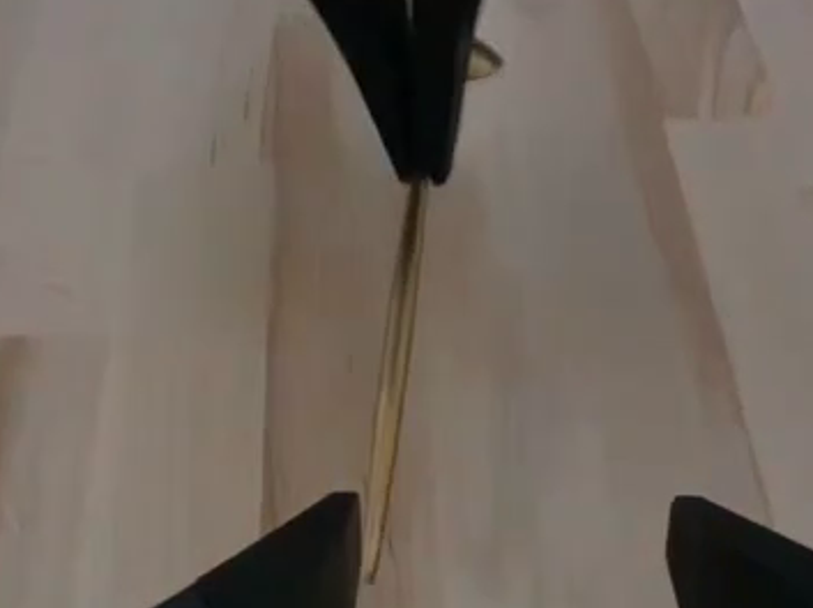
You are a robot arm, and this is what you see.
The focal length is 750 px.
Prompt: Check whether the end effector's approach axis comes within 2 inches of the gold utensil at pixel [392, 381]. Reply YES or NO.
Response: YES

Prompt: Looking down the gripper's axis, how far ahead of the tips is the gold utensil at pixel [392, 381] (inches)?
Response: 4.4 inches

